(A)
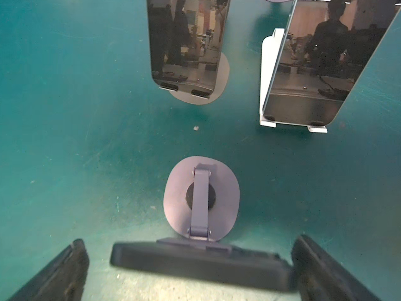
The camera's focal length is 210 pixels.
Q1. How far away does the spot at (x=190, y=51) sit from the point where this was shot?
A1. 19.4 centimeters

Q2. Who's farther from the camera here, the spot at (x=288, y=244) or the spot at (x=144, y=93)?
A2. the spot at (x=144, y=93)

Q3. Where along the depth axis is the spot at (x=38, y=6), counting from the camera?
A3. 31.4 centimeters

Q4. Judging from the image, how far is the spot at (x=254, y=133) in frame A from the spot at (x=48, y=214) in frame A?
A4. 26.0 centimeters

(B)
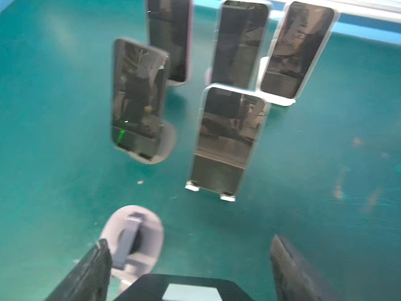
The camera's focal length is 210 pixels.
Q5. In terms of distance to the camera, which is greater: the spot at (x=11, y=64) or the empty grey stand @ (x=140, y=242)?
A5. the spot at (x=11, y=64)

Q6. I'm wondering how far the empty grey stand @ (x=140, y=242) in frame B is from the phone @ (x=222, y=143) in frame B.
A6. 16.7 centimeters

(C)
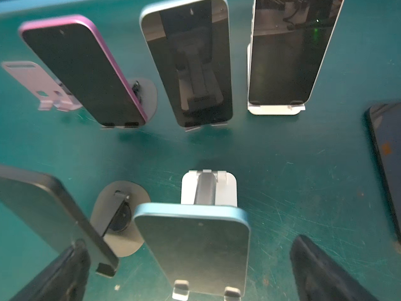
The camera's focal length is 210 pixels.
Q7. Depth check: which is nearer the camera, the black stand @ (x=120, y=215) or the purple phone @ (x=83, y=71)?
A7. the purple phone

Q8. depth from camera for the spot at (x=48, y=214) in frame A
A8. 24.9 centimeters

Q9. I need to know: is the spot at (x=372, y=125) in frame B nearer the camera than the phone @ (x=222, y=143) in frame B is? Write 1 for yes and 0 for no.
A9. 0

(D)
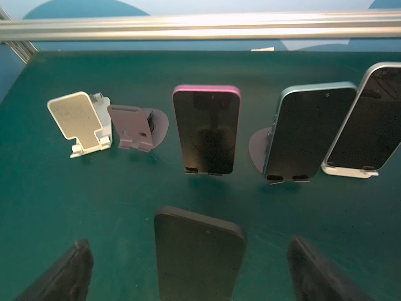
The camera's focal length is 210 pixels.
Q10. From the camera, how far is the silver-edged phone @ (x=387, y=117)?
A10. 25.9 centimeters

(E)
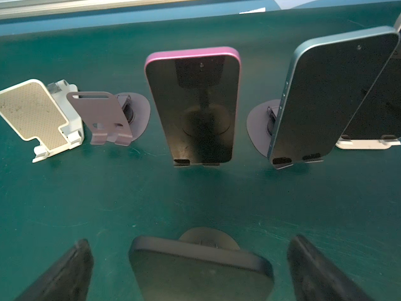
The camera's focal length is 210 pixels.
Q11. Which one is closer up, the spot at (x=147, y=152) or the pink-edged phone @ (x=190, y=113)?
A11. the pink-edged phone @ (x=190, y=113)

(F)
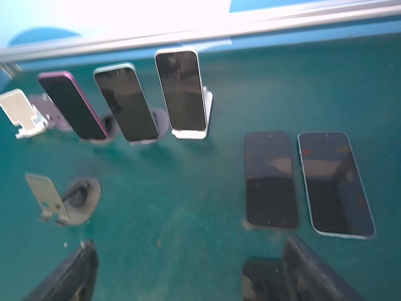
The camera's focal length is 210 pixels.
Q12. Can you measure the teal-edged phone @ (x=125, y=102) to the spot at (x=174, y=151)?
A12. 12.6 centimeters

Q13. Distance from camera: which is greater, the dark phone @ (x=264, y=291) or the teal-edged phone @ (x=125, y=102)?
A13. the teal-edged phone

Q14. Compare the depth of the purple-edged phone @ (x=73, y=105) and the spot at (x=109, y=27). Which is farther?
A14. the spot at (x=109, y=27)

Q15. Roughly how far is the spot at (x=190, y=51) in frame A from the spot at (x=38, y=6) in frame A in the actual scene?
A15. 31.7 centimeters

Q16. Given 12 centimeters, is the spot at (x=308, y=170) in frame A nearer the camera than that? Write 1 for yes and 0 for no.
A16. 0

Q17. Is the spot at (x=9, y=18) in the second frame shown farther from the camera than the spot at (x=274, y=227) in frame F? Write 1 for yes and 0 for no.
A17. 1

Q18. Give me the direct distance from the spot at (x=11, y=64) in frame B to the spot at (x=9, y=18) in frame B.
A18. 15.9 centimeters

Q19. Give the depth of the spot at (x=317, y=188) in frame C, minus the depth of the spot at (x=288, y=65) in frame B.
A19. -9.7 centimeters

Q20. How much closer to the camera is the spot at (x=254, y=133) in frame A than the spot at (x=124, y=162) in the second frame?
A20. 8.3 centimeters

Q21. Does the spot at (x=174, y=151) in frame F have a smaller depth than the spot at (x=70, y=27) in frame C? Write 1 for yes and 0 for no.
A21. 0

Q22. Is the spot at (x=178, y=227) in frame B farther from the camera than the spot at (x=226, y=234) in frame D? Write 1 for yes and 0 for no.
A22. 1

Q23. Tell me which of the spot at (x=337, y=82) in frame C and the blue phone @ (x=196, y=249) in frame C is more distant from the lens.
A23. the spot at (x=337, y=82) in frame C

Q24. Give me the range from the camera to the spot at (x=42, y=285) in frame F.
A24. 7.0 centimeters

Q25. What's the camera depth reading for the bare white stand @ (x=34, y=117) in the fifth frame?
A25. 26.1 centimeters

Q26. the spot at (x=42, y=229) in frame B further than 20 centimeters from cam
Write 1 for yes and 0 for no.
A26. 1

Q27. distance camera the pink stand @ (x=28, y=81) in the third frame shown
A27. 27.6 centimeters

